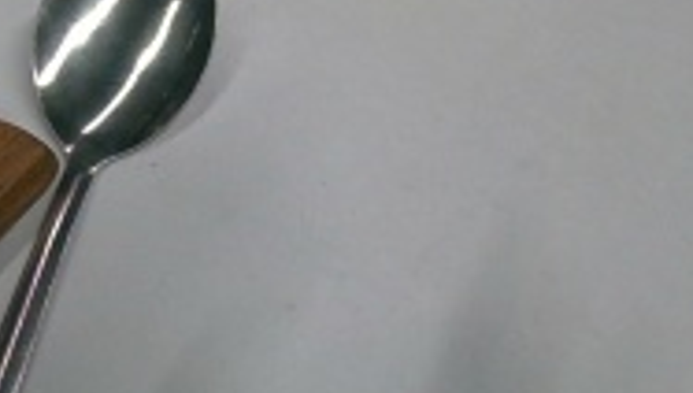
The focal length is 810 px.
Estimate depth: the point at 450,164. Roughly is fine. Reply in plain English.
The depth of the point at 450,164 is 0.17 m.
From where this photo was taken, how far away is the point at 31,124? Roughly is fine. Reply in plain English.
Seen from the camera, the point at 31,124 lies at a depth of 0.16 m.
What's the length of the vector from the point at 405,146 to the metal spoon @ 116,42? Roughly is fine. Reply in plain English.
Going straight from the point at 405,146 to the metal spoon @ 116,42 covers 0.06 m.
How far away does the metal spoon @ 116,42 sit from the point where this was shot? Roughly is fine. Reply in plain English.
In camera coordinates, the metal spoon @ 116,42 has a depth of 0.16 m.
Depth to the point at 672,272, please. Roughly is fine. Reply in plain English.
From the lens, the point at 672,272 is about 0.17 m away.
